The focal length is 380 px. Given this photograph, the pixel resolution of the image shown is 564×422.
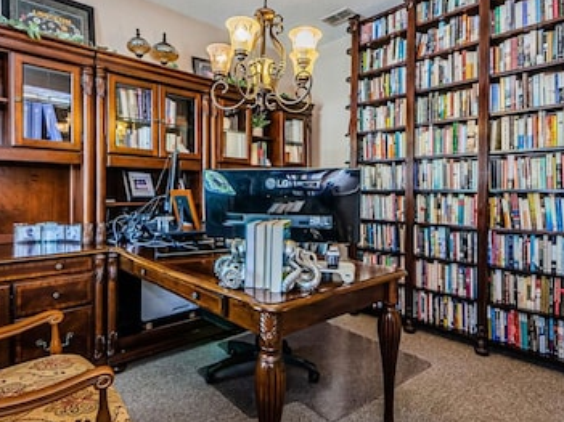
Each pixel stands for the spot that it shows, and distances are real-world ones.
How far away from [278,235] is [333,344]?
183 cm

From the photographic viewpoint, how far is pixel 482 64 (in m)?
2.80

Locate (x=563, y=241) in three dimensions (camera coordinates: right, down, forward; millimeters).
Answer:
(1816, 188, 2584)

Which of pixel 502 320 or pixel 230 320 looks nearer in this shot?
pixel 230 320

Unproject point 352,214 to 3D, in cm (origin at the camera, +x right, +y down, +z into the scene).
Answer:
(32, 1, 179)

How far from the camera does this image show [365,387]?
2.32 m

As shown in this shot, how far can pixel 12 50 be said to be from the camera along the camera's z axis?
2.12 m

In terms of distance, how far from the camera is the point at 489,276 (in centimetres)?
290

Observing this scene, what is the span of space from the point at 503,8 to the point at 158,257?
9.66 feet

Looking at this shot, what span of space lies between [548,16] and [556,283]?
1769 millimetres

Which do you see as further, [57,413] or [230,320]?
[230,320]

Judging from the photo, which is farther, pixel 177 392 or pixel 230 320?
pixel 177 392

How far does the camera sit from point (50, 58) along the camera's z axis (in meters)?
2.26

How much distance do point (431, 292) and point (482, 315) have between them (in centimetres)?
42

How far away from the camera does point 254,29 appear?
188cm

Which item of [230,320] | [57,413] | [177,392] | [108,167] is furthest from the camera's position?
[108,167]

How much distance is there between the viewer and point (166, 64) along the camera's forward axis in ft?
9.55

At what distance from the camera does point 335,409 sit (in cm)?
209

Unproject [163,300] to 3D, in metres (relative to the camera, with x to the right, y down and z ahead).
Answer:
(-0.86, 0.63, 2.65)

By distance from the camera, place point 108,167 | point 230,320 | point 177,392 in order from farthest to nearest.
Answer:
point 108,167 > point 177,392 > point 230,320

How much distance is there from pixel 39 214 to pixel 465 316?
3.25 m

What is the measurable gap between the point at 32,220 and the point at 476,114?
331 centimetres

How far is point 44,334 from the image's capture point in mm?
2087
